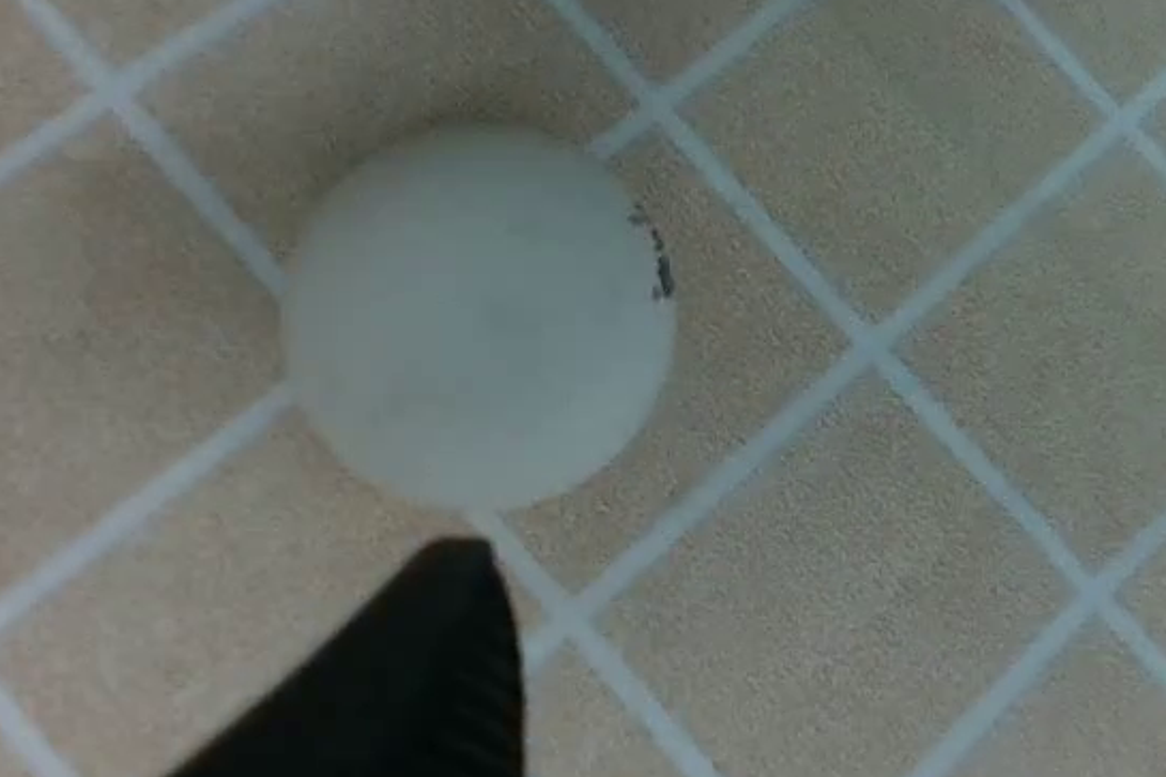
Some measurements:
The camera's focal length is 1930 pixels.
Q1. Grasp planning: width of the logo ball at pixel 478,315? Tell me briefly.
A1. Something like 1.5 in.

